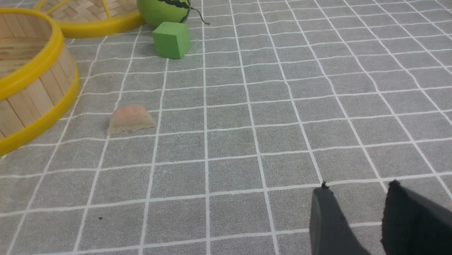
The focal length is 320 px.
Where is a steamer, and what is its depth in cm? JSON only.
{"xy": [35, 92], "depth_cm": 30.6}
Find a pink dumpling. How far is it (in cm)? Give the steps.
Location: (130, 119)
Endpoints: (109, 121), (150, 115)
Apparent size = sqrt((150 - 109)^2 + (121 - 115)^2) = 41 px
Real size: about 4.2 cm
Distance from the camera = focal length * real size / apparent size = 320 * 4.2 / 41 = 32.8 cm
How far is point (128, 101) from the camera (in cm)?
35.6
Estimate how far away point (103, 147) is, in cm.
30.5
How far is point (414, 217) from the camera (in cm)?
8.9
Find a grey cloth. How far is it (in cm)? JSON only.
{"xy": [268, 106], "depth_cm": 34.0}
